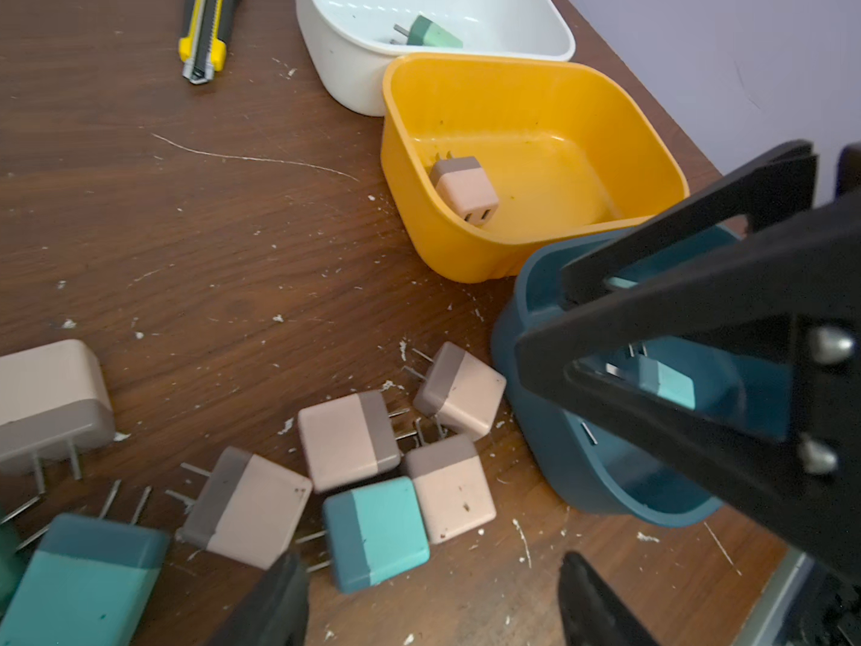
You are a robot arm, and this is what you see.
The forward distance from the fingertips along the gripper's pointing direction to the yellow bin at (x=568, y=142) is 15.2 in.
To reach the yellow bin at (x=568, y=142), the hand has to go right.
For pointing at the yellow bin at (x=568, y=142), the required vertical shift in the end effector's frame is up.
